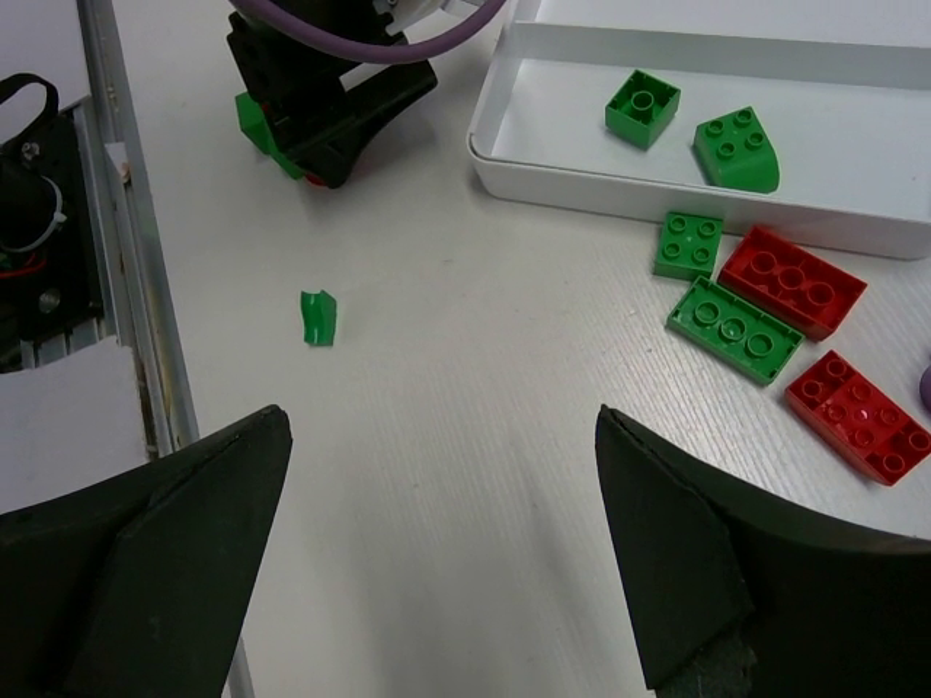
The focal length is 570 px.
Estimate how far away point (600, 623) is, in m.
0.300
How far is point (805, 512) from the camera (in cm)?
8.1
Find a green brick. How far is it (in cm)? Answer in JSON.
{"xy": [719, 320], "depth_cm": 31.8}
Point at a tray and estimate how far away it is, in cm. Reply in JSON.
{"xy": [832, 73], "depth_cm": 32.9}
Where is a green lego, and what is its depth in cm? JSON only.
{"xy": [642, 109], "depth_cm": 33.9}
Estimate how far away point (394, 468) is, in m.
0.348
